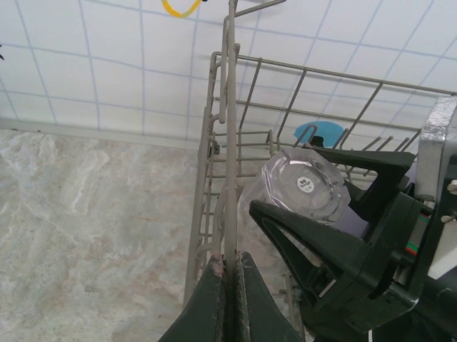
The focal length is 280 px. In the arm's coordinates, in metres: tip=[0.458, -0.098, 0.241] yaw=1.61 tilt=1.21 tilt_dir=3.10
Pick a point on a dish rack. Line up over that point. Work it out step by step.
Dish rack: at (233, 152)
Spot straight below the gripper: (231, 268)
Error right in the image ≈ 0.001 m
Error up in the image ≈ 0.054 m
Image right, in the arm's axes = (cos(yaw), sin(yaw)) = (cos(1.61), sin(1.61)) = (-0.039, 0.999)
Image up, in the arm's axes = (-sin(yaw), cos(yaw)) = (-0.999, -0.039)
Move = error right × image right + error up × image up = 0.001 × (-0.039, 0.999) + 0.054 × (-0.999, -0.039) = (-0.054, -0.001) m
Goal = tip + move = (0.458, -0.098) + (-0.054, -0.001) = (0.404, -0.099) m
Distance to move = √((-0.054)² + (-0.001)²) = 0.054 m
Lined up already (within 0.02 m)? 0.054 ≥ 0.02, so no
